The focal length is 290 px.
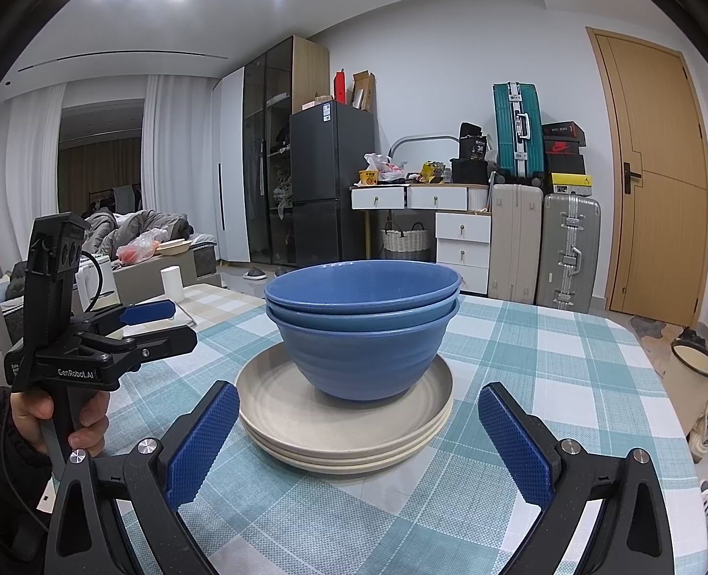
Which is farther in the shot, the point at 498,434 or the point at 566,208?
the point at 566,208

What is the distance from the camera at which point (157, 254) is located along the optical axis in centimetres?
131.7

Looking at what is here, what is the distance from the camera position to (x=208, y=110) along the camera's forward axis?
10.993 feet

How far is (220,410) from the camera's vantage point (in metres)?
0.092

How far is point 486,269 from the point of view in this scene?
1870 millimetres

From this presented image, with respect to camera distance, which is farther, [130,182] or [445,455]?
[130,182]

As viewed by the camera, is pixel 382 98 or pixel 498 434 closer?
pixel 498 434

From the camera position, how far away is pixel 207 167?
3.583 meters

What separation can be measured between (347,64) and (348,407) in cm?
354.5

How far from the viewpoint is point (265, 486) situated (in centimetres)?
19.7

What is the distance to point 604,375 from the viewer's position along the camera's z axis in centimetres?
29.0

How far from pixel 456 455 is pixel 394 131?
113.29 inches

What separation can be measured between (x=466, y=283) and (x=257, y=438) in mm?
1999

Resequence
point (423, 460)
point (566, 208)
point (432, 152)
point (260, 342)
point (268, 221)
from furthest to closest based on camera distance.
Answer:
1. point (268, 221)
2. point (432, 152)
3. point (566, 208)
4. point (260, 342)
5. point (423, 460)

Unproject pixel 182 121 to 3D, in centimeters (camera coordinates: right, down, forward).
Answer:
(-240.8, -236.5, 308.8)

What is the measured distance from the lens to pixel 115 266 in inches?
45.04

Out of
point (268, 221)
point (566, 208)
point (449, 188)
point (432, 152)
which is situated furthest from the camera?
point (268, 221)

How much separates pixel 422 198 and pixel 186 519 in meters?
2.132

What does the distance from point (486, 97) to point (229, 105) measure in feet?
10.214

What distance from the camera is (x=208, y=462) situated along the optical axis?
0.252 ft

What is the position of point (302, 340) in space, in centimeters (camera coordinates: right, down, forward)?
(-4.1, 4.2, 22.6)

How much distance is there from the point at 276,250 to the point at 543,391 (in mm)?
3245

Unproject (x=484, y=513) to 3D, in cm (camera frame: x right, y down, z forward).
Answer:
(10.1, 17.3, 15.7)
